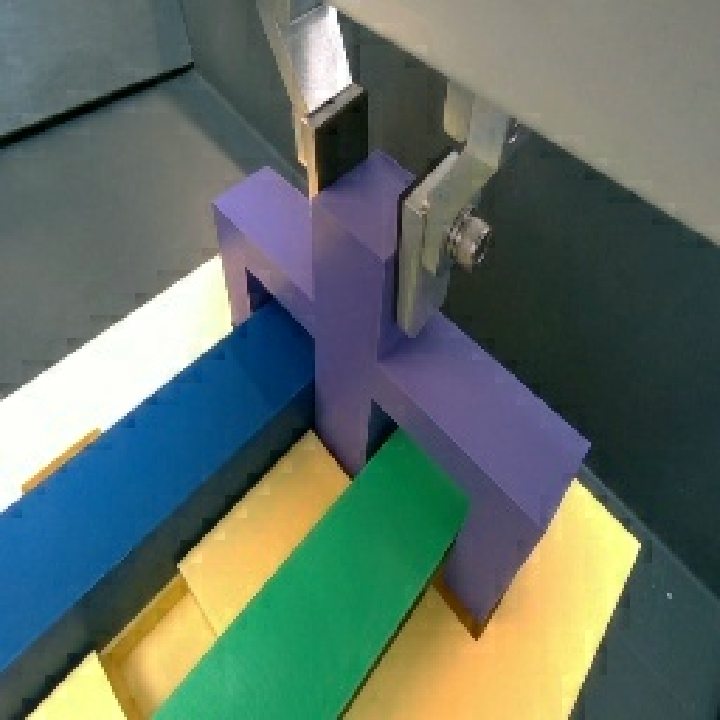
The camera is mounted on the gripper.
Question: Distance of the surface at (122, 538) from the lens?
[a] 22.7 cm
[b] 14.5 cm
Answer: [b] 14.5 cm

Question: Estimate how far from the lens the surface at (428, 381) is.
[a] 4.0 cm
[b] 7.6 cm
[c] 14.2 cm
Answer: [c] 14.2 cm

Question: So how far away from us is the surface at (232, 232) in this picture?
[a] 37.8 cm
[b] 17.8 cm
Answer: [b] 17.8 cm

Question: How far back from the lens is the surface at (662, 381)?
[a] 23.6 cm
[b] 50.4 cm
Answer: [a] 23.6 cm

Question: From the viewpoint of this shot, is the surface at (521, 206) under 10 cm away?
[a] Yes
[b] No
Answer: [b] No

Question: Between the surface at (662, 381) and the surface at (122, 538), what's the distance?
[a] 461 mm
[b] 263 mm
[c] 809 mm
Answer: [b] 263 mm

